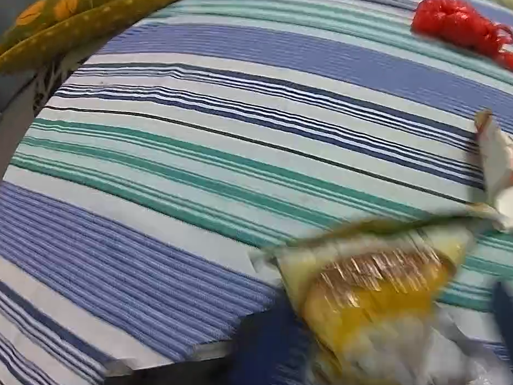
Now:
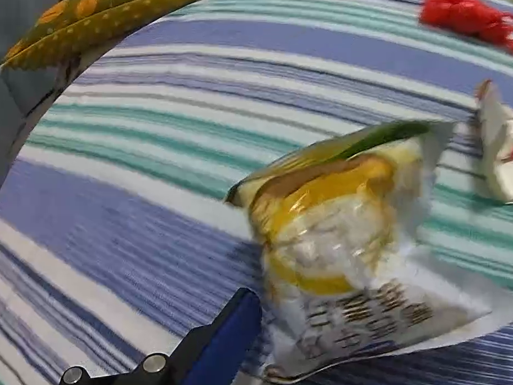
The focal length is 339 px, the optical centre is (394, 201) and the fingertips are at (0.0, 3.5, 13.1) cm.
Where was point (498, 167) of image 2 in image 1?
[495, 197]
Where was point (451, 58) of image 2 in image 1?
[444, 72]
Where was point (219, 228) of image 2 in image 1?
[228, 266]
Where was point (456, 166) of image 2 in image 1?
[456, 196]
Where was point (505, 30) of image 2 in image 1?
[498, 42]
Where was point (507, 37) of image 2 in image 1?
[501, 50]
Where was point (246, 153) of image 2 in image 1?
[249, 185]
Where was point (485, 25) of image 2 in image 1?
[479, 37]
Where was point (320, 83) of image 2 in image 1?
[318, 103]
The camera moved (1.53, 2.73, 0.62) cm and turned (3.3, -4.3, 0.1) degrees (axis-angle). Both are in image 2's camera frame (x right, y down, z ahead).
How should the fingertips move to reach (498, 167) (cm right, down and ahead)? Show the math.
Match in image 1: (495, 197)
Lens distortion: small
With the camera's turn undone = (495, 197) rotated by (-3.3, 4.3, -0.1) degrees = (524, 216)
Disparity in y = 216 - 167 = 49 px
Pixels from centre = 216 - 201 = 15 px
Depth = (focal length × move down - pixels from centre × move ahead) / disparity = (339 × 2.73 - 15 × 0.62) / 49 = (925.47 - 9.3) / 49 = 916.17 / 49 = 18.7 cm
Right of the camera ≈ 6.0 cm
Down from the camera ≈ -1.9 cm
From the fingertips = (right, down, depth) - fingertips = (6.0, -1.9, 18.7) - (0.0, 3.5, 13.1) = (6.0, -5.4, 5.6) cm
Between the fingers? no
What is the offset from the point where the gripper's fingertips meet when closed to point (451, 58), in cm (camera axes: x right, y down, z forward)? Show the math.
Match in image 1: (444, 72)
Lens distortion: too large to triangulate
Depth by eye ≈ 25.8 cm
Right of the camera ≈ 4.6 cm
Down from the camera ≈ -11.7 cm
From the fingertips = (right, down, depth) - fingertips = (4.6, -11.7, 25.8) - (0.0, 3.5, 13.1) = (4.6, -15.2, 12.7) cm
Between the fingers? no
